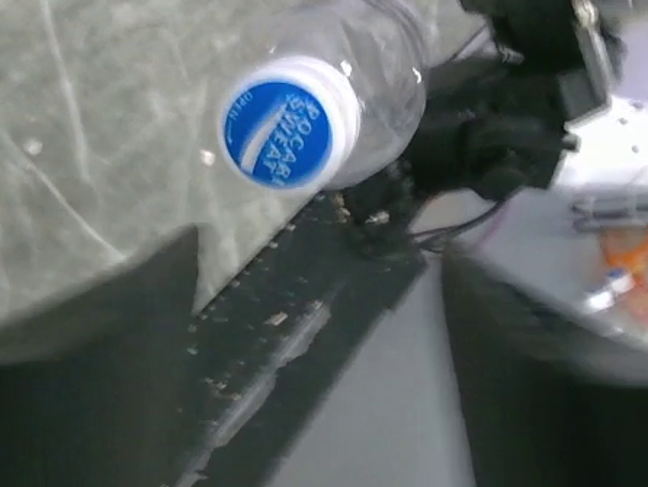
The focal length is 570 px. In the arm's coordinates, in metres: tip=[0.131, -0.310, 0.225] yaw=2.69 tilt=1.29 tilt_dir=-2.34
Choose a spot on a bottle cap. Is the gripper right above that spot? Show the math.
Bottle cap: at (291, 115)
Where the gripper would land: (32, 280)
Offset right in the image ≈ -0.029 m (measured in the arm's xy plane; from this camera angle, the point appears right of the landing spot)
Offset up in the image ≈ 0.021 m
Image right, in the arm's axes = (cos(yaw), sin(yaw)) = (cos(2.69), sin(2.69)) = (-0.900, 0.436)
Image up, in the arm's axes = (-sin(yaw), cos(yaw)) = (-0.436, -0.900)
Move = offset right × image right + offset up × image up = -0.029 × (-0.900, 0.436) + 0.021 × (-0.436, -0.900) = (0.017, -0.032) m
Target = tip + move = (0.131, -0.310) + (0.017, -0.032) = (0.148, -0.342) m
Distance to move = √(0.017² + (-0.032)²) = 0.036 m
Lined up (within 0.02 m)? 0.036 ≥ 0.02, so no
